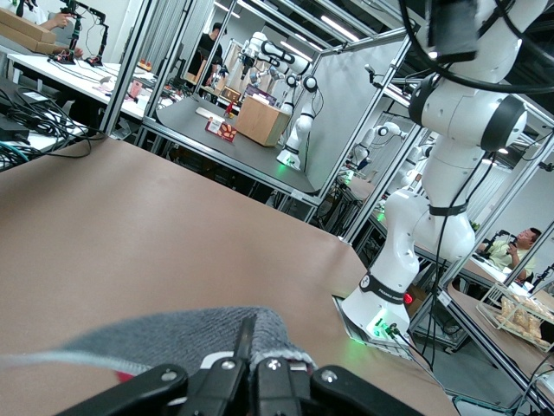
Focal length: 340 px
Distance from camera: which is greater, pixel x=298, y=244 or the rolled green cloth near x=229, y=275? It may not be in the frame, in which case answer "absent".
absent

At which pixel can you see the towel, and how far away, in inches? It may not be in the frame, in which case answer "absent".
x=186, y=338, 7.3 inches

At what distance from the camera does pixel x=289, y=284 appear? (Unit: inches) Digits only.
39.4

